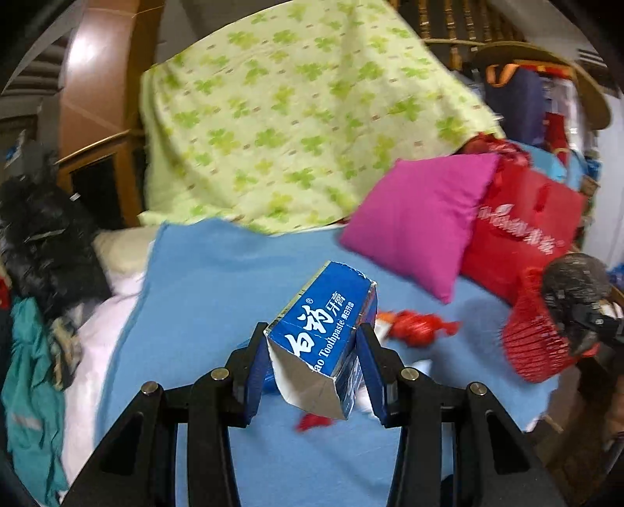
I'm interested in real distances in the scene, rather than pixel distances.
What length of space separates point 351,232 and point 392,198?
152mm

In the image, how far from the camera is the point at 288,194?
0.915 meters

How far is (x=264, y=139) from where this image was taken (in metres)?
0.891

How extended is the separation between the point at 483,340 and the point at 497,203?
0.332 metres

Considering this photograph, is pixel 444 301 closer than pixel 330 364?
No

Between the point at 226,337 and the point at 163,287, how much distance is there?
10.02 inches

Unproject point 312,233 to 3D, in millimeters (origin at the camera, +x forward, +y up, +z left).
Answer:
(803, 117, -6)

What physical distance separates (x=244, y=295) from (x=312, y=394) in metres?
0.409

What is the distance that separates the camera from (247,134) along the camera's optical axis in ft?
2.826

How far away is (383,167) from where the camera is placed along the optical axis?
32.43 inches

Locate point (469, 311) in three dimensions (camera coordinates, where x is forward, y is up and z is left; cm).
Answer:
(43.5, -9.5, -34.7)

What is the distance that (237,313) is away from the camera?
44.2 centimetres

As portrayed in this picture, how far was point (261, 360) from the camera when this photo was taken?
99 mm

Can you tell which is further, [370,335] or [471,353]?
[471,353]

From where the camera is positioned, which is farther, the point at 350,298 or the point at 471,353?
the point at 471,353

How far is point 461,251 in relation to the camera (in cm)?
44.7

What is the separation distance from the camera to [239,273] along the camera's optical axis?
562 millimetres
